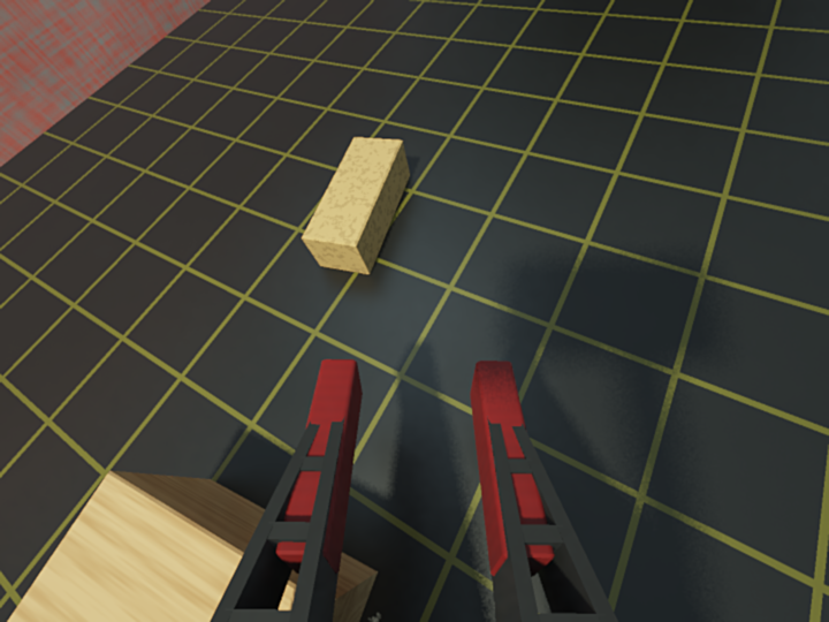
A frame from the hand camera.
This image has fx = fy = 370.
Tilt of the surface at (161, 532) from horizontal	0 deg
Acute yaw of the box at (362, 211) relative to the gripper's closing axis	74 deg
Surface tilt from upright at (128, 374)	90 deg
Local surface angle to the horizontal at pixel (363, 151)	0 deg
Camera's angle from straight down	29 deg
